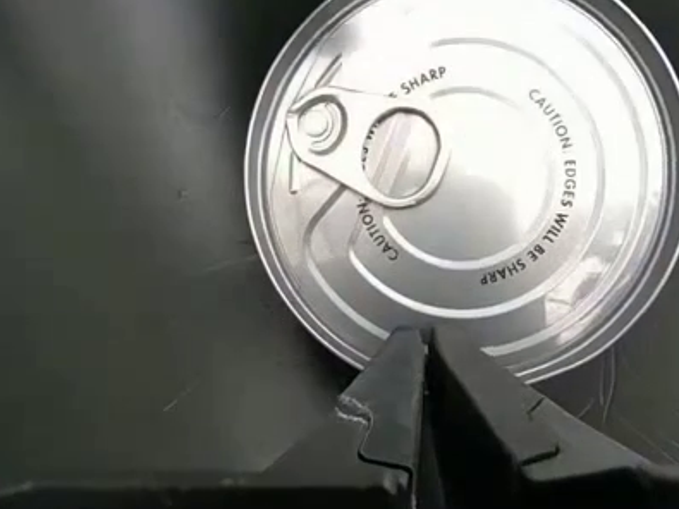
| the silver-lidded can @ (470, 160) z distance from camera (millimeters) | 128 |
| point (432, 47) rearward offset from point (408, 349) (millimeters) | 44 |
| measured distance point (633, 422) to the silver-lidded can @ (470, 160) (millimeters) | 74 |
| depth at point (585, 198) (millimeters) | 122 |
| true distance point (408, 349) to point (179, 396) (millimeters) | 72 |
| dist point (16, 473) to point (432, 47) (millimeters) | 140 |
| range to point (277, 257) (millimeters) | 129 |
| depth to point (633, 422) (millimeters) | 129 |
